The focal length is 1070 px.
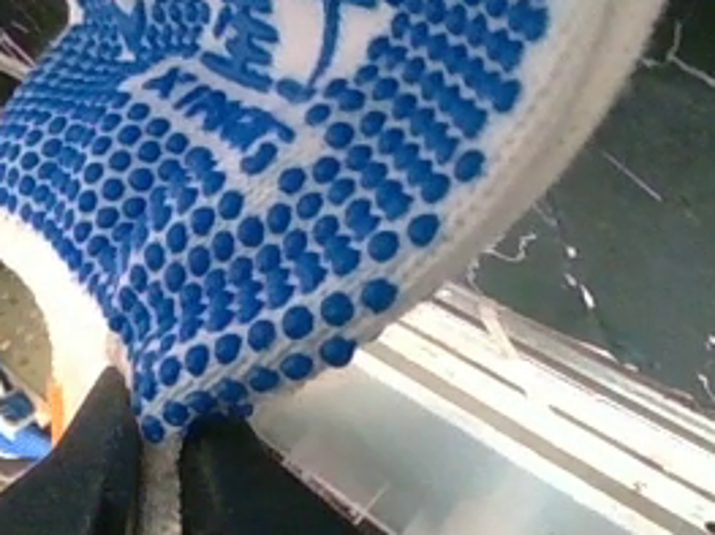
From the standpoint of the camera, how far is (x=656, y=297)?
0.550 feet

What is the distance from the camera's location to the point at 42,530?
83mm

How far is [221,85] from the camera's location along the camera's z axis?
14.0cm

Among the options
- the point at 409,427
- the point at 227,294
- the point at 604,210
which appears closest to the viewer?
the point at 227,294

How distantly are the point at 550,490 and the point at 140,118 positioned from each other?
20.2 centimetres

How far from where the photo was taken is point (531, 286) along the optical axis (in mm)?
196

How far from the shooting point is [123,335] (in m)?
0.13

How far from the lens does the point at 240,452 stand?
10.6cm

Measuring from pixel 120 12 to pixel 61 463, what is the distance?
8.6cm

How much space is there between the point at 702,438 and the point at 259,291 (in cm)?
12.0

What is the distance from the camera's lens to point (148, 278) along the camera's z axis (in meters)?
0.13

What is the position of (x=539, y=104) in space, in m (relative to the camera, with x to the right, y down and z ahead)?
(0.016, -0.014, 0.097)

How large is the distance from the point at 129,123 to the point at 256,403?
52 mm

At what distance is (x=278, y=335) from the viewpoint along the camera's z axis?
112 mm

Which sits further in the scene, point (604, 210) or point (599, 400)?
point (599, 400)

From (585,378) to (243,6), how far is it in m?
0.12

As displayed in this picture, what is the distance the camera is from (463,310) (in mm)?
237

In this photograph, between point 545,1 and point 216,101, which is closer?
point 545,1

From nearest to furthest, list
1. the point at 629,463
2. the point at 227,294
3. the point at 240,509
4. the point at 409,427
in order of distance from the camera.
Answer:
the point at 240,509 < the point at 227,294 < the point at 629,463 < the point at 409,427

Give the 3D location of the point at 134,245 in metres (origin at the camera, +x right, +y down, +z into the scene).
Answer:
(-0.028, -0.003, 0.133)

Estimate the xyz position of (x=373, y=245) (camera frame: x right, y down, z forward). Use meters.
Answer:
(0.001, -0.002, 0.109)

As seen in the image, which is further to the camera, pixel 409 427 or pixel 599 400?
pixel 409 427

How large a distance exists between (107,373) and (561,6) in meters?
0.07
